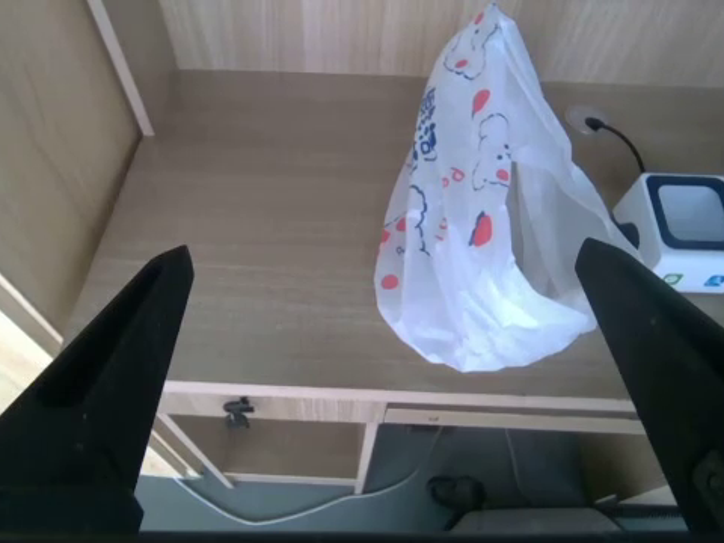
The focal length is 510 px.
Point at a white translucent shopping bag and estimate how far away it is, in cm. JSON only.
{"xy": [487, 211], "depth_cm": 40.5}
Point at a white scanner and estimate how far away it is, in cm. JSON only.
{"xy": [691, 227], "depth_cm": 49.9}
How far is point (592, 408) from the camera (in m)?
0.466
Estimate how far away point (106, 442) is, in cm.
8.6
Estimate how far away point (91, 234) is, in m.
0.561
